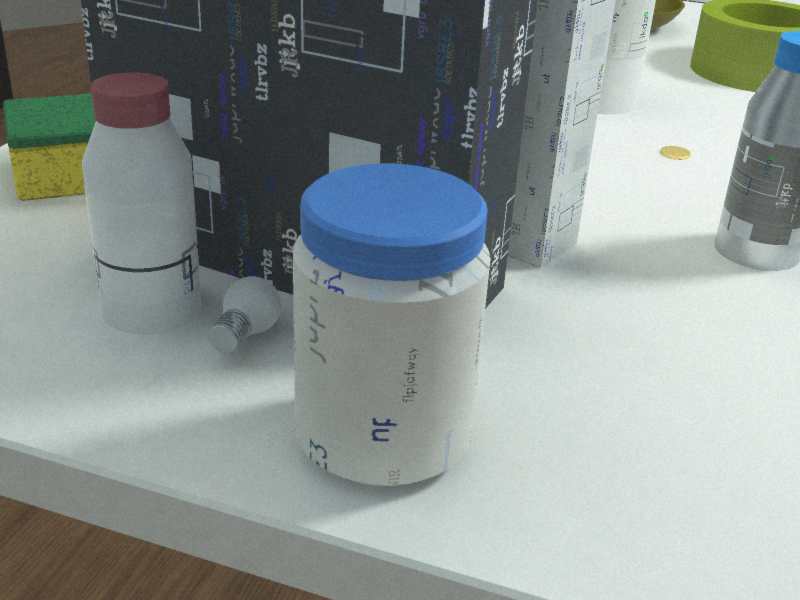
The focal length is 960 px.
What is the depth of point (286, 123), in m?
0.41
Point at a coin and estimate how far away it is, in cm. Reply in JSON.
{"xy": [675, 152], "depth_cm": 62.8}
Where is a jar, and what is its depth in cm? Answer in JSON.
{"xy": [388, 321], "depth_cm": 30.0}
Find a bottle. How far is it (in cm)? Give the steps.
Location: (141, 207)
Edge pixels: (129, 73), (149, 333)
Span in pixels = sqrt((149 - 129)^2 + (333 - 73)^2) = 261 px
True span: about 11.0 cm
Depth = focal length * true span / span in pixels = 960 * 11.0 / 261 = 40.5 cm
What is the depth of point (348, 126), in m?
0.40
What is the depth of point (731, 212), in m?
0.50
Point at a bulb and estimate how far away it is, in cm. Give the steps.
Location: (245, 313)
Edge pixels: (223, 306), (268, 328)
Span in pixels = sqrt((268 - 223)^2 + (328 - 306)^2) = 50 px
True span: about 2.2 cm
Depth = focal length * true span / span in pixels = 960 * 2.2 / 50 = 42.2 cm
